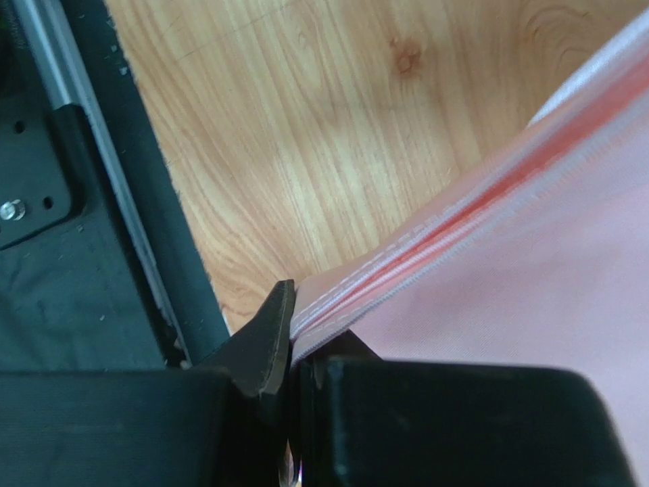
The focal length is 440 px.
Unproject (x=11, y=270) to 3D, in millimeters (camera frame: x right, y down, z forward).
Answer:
(-170, 15, 224)

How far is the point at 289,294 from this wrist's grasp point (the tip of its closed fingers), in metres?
0.017

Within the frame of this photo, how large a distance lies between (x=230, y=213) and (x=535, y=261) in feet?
0.416

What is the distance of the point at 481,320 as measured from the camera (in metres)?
0.176

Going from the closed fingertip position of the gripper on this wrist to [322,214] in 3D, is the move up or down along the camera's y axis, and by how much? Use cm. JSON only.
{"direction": "up", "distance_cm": 2.9}

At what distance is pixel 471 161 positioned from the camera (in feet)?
0.556

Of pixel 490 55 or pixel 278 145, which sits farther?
pixel 278 145

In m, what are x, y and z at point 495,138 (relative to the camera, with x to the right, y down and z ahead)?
(0.063, -0.039, 0.166)

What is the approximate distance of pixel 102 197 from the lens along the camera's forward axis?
0.210 meters

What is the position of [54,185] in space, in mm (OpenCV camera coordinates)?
(-133, -28, 205)

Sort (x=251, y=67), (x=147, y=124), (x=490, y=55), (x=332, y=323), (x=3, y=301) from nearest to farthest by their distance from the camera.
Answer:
(x=332, y=323), (x=490, y=55), (x=251, y=67), (x=147, y=124), (x=3, y=301)

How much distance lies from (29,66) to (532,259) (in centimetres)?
24.6

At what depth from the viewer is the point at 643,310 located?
0.163 metres

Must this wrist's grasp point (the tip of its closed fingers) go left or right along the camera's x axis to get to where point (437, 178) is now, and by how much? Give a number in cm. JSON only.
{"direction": "right", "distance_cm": 5.4}

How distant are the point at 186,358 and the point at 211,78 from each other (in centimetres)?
13.6

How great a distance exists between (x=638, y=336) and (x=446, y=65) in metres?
0.121

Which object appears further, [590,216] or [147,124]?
[147,124]

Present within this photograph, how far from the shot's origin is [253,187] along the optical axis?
19.2cm

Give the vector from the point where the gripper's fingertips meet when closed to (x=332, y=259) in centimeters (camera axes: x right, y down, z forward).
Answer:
(1.4, -1.0, 3.8)

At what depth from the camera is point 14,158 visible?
20.8cm

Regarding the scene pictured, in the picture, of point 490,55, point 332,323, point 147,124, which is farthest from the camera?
point 147,124

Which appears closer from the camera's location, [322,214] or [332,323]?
[332,323]

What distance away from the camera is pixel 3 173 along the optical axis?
0.212m

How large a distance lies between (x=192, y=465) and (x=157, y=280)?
200 millimetres

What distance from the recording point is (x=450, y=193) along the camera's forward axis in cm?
16.5

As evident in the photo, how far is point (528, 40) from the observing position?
15.9cm

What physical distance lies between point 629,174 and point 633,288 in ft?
0.134
